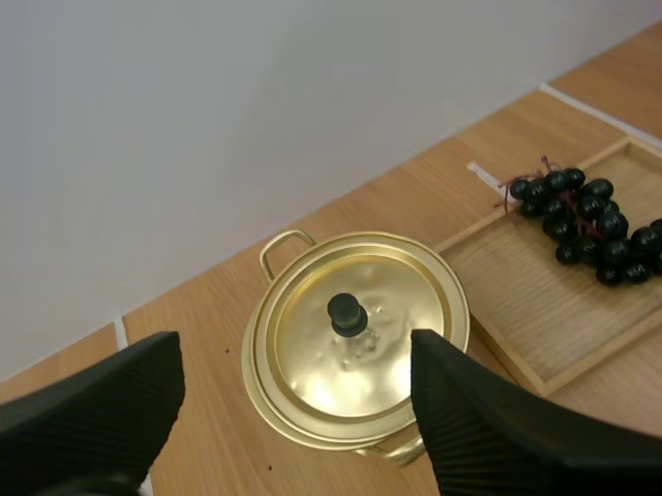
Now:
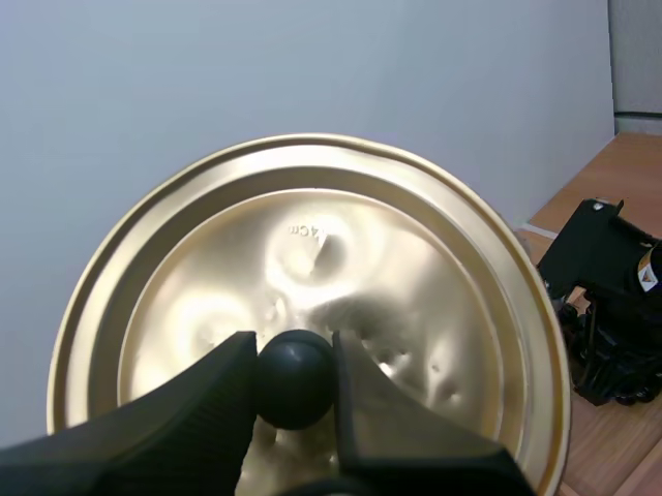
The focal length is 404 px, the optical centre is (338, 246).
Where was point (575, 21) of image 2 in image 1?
out of view
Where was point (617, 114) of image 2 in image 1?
out of view
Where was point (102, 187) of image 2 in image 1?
out of view
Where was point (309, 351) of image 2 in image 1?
moved
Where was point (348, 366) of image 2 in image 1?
on the gripper
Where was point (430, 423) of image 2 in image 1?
on the gripper
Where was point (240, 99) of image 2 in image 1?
out of view
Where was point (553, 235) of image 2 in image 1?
[575, 106]
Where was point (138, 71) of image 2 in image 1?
out of view
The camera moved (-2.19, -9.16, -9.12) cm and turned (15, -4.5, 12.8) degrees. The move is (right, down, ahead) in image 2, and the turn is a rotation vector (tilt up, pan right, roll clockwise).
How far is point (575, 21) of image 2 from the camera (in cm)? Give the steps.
Match in image 1: out of view, so can't triangulate
Estimated depth ~ 54.9 cm
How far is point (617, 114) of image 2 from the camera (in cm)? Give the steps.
Match in image 1: out of view, so can't triangulate
Estimated depth ~ 67.1 cm
